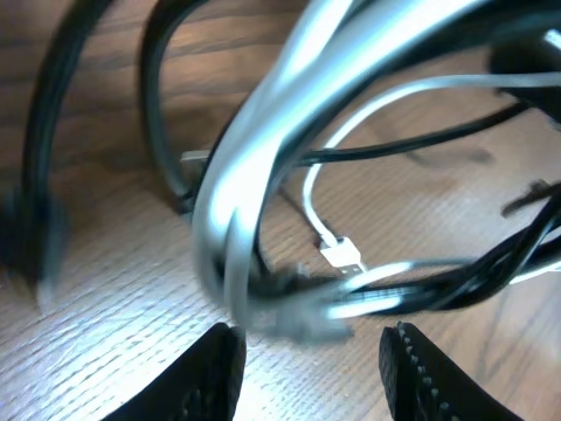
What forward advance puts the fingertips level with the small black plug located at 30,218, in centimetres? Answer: 3.1 centimetres.
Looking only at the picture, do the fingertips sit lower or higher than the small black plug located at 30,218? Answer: Lower.
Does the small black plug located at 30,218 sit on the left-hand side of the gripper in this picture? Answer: Yes.
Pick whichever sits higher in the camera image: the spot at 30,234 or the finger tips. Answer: The spot at 30,234.
